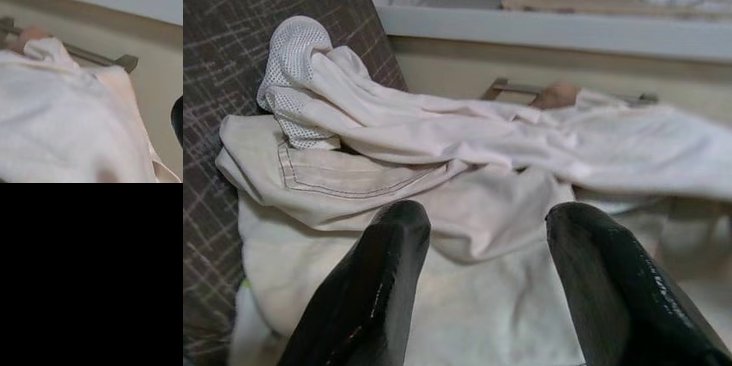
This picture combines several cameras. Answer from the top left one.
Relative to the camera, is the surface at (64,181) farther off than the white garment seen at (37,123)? No
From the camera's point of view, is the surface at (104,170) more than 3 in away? Yes
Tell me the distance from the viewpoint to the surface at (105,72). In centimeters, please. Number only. 32.8
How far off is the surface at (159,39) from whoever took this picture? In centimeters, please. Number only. 34.4
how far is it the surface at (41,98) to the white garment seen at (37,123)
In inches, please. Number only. 1.0
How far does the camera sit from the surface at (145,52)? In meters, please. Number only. 0.359
